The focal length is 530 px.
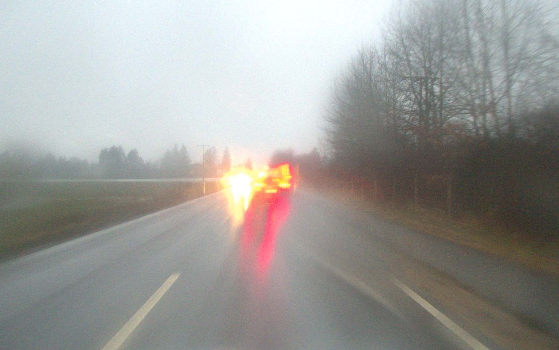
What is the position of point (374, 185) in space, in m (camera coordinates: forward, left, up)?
(38.38, -6.95, -0.76)

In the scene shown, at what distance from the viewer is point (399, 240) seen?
12.8m

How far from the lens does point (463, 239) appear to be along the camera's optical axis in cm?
1527

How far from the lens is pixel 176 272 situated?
814 centimetres

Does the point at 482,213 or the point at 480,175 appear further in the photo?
the point at 480,175

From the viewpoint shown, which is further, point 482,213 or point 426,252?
point 482,213

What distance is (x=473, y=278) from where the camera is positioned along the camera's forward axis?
9.11 m

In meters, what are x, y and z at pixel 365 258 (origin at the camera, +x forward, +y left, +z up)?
(10.53, -1.72, -1.60)

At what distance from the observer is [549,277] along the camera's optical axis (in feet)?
33.5

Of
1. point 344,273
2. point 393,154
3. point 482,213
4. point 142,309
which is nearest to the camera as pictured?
point 142,309

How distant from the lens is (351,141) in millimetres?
39280

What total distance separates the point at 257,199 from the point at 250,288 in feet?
53.5

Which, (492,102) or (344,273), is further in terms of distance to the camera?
(492,102)

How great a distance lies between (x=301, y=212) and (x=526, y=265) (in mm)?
12873

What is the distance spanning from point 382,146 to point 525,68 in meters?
18.9

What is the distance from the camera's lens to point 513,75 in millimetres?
21458

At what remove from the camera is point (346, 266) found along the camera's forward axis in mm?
8933

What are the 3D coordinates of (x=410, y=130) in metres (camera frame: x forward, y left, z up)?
(22.84, -5.67, 1.84)

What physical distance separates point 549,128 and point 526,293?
8.27m

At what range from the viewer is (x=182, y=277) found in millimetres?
7991

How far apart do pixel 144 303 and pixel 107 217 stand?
16.6 m

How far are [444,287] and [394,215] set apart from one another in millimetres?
15809

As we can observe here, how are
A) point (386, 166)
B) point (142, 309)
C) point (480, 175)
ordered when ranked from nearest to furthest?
point (142, 309)
point (480, 175)
point (386, 166)
